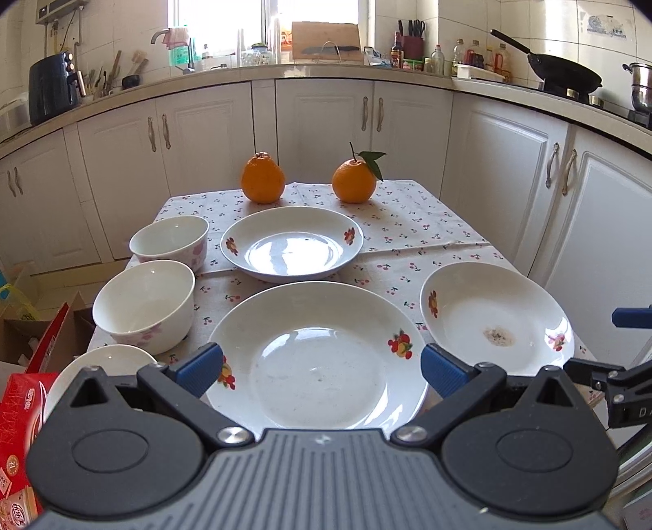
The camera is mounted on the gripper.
The distance separating the surface at (x=442, y=107) and the surface at (x=91, y=198) is roughly 157.0cm.
The surface at (x=91, y=198) lies at roughly 100.2cm from the camera.
In this image, the depth of the surface at (x=394, y=322) is roughly 26.8cm.
The surface at (x=240, y=160) lies at roughly 109.6cm from the camera.
The surface at (x=442, y=107) has a depth from the camera of 109.1cm.
Measured in 3D, the distance from the surface at (x=240, y=160) to the surface at (x=79, y=275) is 102.1cm.
In this image, the depth of the surface at (x=79, y=275) is roughly 117.6cm.
